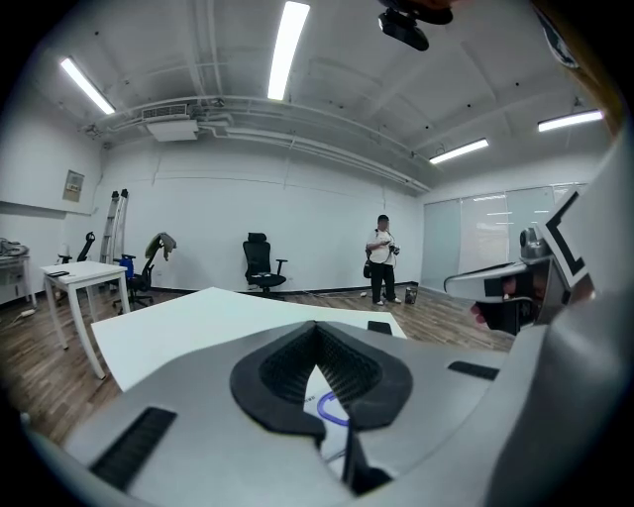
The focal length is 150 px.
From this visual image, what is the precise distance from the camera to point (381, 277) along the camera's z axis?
8.155 ft

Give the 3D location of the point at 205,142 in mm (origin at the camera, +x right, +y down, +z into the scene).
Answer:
(-2026, -2008, 2025)

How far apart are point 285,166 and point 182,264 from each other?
256.9 cm

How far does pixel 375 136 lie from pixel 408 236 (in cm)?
272.1

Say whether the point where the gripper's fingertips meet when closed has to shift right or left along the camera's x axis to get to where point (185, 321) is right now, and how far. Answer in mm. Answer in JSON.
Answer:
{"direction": "left", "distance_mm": 419}

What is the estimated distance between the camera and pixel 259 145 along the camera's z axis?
7.880 ft

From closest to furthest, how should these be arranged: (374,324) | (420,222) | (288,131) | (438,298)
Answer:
(374,324), (288,131), (438,298), (420,222)

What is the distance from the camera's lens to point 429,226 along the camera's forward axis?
3.669 m

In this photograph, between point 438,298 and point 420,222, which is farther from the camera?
point 420,222

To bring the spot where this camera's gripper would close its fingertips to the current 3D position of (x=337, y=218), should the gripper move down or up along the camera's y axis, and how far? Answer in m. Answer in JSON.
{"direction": "up", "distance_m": 0.722}

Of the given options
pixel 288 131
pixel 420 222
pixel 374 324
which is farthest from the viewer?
pixel 420 222

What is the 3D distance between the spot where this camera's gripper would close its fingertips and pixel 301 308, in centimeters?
51.1

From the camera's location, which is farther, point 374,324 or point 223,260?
point 223,260

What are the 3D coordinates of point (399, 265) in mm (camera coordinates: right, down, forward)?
(2282, 417, 3728)

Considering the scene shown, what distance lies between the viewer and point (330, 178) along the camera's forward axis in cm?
294.4

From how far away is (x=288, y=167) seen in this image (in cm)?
263.5

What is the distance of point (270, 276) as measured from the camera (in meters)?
2.345

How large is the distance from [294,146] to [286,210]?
1151 mm

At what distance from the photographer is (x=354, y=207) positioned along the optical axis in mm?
3164

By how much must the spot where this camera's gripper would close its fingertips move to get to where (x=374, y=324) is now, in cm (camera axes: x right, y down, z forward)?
(18.9, 19.1, 33.7)

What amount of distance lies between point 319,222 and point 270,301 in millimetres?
2419

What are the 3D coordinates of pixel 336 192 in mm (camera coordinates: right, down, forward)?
(439, -1219, 3004)

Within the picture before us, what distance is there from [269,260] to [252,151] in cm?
209.3

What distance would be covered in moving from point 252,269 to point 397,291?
324.6cm

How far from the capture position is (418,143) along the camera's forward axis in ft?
9.110

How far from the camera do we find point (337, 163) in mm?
2995

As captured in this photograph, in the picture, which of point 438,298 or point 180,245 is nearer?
point 180,245
